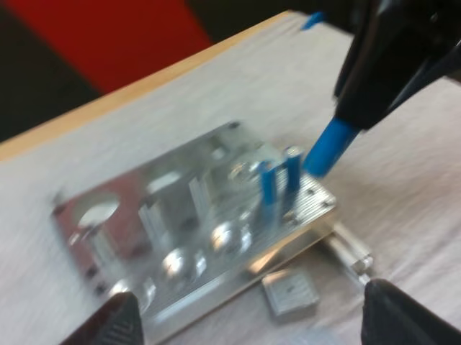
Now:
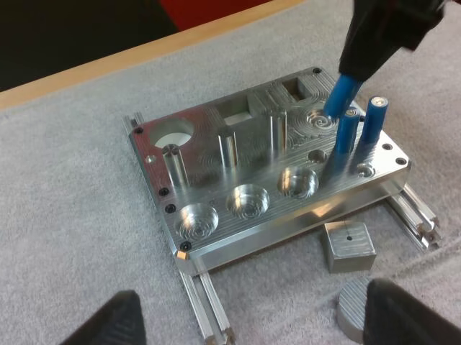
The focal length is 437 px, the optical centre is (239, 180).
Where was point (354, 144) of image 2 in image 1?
[277, 195]
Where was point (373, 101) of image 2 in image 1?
[289, 152]
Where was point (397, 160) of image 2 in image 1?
[322, 203]
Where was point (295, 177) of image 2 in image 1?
[227, 235]
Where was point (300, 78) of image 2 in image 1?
[221, 134]
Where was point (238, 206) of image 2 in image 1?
[173, 274]
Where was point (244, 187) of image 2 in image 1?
[177, 253]
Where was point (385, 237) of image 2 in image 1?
[324, 282]
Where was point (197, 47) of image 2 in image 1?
[118, 112]
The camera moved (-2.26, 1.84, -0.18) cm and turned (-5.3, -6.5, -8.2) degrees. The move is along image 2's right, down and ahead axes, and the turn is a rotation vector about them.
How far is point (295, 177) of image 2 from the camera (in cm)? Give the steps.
In image 1: (227, 235)
Lens distortion: small
With the camera's turn undone = (227, 235) rotated by (5.3, 6.5, 8.2) degrees = (272, 196)
Parallax in x = 272 - 295 = -23 px
Pixels from centre = 272 - 239 = 33 px
Depth = (focal length · move right - pixels from centre · move ahead) / parallax = (437 · (-2.26) - 33 · (-0.18)) / (-23) = (-987.62 - (-5.94)) / (-23) = -981.68 / (-23) = 42.7 cm
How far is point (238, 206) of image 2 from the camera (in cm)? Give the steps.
In image 1: (173, 274)
Lens distortion: small
With the camera's turn undone = (173, 274) rotated by (5.3, 6.5, 8.2) degrees = (214, 225)
Parallax in x = 214 - 238 = -24 px
Pixels from centre = 214 - 239 = -25 px
Depth = (focal length · move right - pixels from centre · move ahead) / parallax = (437 · (-2.26) - (-25) · (-0.18)) / (-24) = (-987.62 - 4.5) / (-24) = -992.12 / (-24) = 41.3 cm
